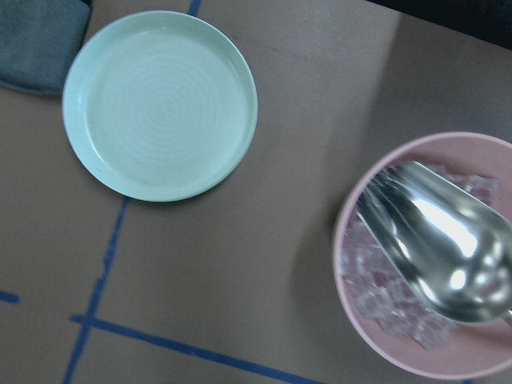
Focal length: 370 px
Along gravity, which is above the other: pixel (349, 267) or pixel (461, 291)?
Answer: pixel (461, 291)
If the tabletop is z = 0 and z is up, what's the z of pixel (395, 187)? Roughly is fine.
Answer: 70 millimeters
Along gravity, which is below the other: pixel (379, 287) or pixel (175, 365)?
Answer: pixel (175, 365)
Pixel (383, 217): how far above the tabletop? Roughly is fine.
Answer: 73 millimeters
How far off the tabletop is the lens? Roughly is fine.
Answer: 384 millimeters
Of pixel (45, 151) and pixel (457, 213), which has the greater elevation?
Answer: pixel (457, 213)
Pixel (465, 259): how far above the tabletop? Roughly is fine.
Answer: 91 millimeters
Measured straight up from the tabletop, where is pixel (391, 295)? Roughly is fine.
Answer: 49 millimeters
